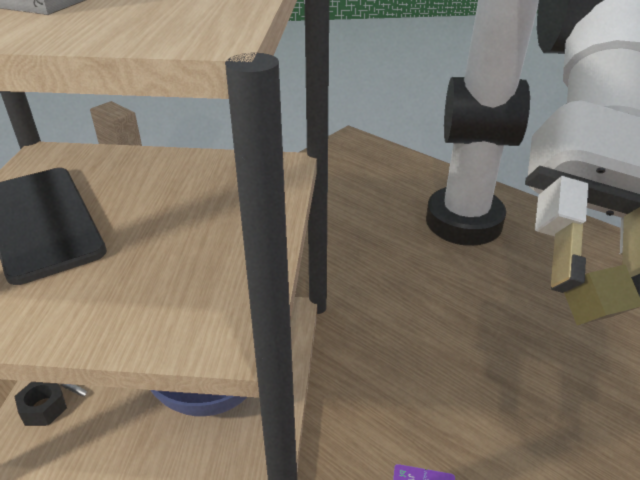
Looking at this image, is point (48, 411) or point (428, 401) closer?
point (48, 411)

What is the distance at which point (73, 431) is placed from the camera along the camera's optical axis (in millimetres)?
536

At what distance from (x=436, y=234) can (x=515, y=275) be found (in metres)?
0.120

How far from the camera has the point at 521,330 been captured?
659mm

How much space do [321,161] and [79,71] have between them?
0.339 m

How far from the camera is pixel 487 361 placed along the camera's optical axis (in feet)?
2.044

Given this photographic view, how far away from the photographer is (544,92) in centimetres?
278.5

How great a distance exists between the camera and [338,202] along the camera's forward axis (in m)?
0.868

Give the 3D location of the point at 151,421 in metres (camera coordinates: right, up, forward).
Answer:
(-0.159, -0.172, 0.545)

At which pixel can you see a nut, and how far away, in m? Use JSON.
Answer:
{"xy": [43, 410], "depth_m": 0.530}

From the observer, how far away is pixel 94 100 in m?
2.712

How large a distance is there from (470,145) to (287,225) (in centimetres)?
34.7

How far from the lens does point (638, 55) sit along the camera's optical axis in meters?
0.370

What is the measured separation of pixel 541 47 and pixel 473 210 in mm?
342

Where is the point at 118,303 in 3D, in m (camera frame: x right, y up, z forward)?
(-0.138, -0.043, 0.394)

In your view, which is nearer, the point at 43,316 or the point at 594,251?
the point at 43,316

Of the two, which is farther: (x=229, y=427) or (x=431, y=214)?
(x=431, y=214)

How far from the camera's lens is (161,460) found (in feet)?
1.682
